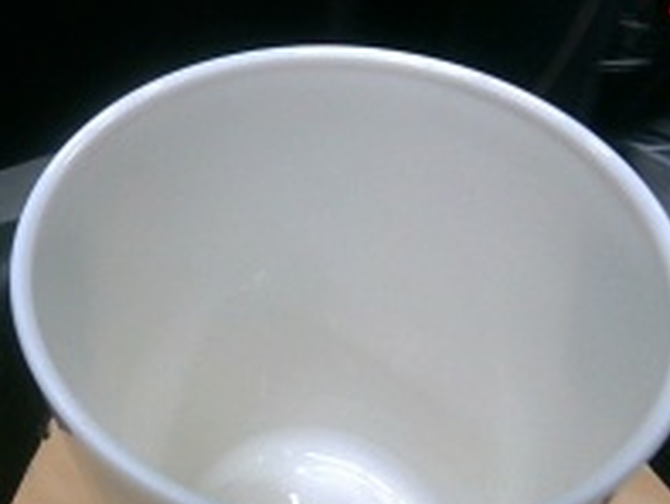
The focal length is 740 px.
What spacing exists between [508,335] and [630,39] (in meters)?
1.808

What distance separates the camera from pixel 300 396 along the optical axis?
0.497 ft

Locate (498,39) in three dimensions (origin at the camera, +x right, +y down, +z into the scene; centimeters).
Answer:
(30.5, -40.4, 142.9)

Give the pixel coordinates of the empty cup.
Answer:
(348,332)

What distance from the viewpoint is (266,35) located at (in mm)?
1373

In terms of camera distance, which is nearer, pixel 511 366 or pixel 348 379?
pixel 511 366

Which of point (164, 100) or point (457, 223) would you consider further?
point (457, 223)

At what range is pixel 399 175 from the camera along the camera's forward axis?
114 millimetres

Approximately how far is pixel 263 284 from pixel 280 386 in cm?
2.8

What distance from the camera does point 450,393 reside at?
0.131m

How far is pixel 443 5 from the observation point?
4.682 ft

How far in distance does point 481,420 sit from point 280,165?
0.171ft

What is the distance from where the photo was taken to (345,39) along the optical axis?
1.426m

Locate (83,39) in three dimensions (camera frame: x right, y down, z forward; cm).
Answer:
(-37.7, -31.9, 106.3)

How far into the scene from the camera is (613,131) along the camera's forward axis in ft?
5.876

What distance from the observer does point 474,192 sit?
106mm

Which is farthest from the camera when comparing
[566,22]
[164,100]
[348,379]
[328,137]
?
[566,22]

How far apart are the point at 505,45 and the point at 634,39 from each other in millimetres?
477
